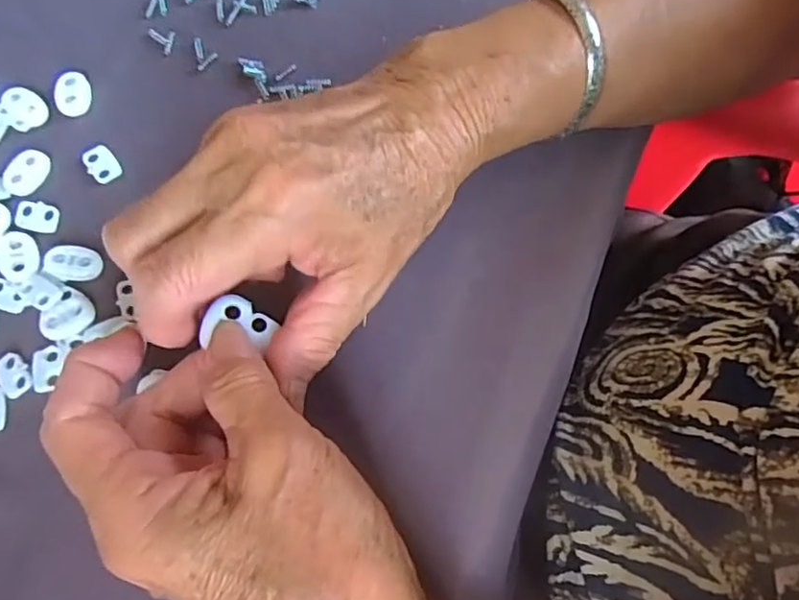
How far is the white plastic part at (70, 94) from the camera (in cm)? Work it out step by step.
Edges: (72, 71), (72, 118)
Actual size ~ 2.2 cm
Size in the image = 118 - 71 = 47 px
Focal length ~ 620 px
Distance = focal length * actual size / size in the image = 620 * 2.2 / 47 = 29.0 cm
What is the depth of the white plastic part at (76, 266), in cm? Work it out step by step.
Edges: (42, 263), (103, 263)
Actual size ~ 2.6 cm
Size in the image = 103 - 42 = 61 px
Distance = focal length * actual size / size in the image = 620 * 2.6 / 61 = 26.4 cm
